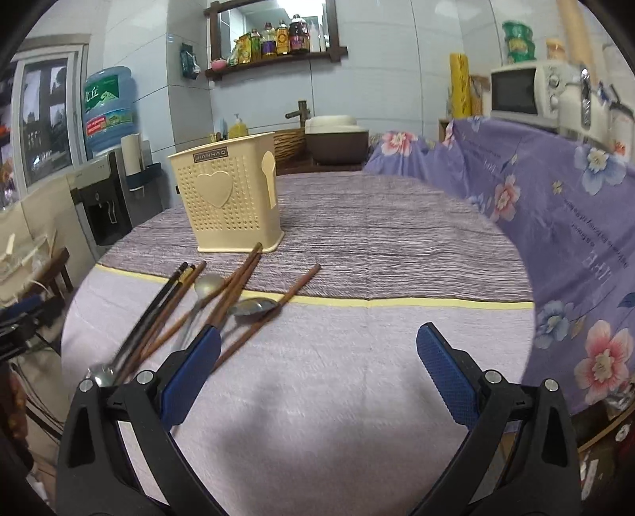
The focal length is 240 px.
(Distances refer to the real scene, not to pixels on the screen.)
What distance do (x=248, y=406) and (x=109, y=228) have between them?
116.6 centimetres

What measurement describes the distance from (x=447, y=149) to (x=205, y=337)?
39.74 inches

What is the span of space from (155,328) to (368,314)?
0.218 m

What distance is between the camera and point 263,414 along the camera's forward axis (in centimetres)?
13.8

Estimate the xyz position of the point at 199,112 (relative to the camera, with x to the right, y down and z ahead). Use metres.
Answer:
(-0.630, -0.766, 1.022)

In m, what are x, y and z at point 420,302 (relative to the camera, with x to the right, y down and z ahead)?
(0.096, 0.043, 0.215)

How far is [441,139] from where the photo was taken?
1.110 m

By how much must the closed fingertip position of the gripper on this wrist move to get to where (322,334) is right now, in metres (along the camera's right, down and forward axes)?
(0.003, 0.029, 0.070)

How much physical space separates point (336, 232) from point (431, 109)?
1188 mm

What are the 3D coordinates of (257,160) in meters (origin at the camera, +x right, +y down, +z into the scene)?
(-0.071, -0.111, 0.264)

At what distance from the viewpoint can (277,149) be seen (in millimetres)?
875

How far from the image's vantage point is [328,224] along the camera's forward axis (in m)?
0.386

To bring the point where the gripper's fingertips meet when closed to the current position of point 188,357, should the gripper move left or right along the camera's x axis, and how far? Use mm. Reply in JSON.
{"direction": "left", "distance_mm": 50}

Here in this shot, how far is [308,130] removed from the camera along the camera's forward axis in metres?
0.794

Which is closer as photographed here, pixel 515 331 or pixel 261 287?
pixel 515 331

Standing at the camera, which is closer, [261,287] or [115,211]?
[261,287]

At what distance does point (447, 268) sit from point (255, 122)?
1.287 m

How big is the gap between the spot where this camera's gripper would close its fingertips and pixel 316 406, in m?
0.065

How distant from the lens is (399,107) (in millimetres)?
1077

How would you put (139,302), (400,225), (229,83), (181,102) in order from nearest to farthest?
(139,302) → (400,225) → (181,102) → (229,83)

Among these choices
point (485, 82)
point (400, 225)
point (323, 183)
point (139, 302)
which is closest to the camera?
point (139, 302)

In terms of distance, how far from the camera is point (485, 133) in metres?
0.674

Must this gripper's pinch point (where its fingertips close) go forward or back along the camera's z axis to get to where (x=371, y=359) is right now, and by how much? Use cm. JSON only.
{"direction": "forward", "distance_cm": 4.2}

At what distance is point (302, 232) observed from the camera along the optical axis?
0.369 meters

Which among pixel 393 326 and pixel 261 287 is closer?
pixel 393 326

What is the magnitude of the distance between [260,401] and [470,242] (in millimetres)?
322

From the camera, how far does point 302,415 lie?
0.136 metres
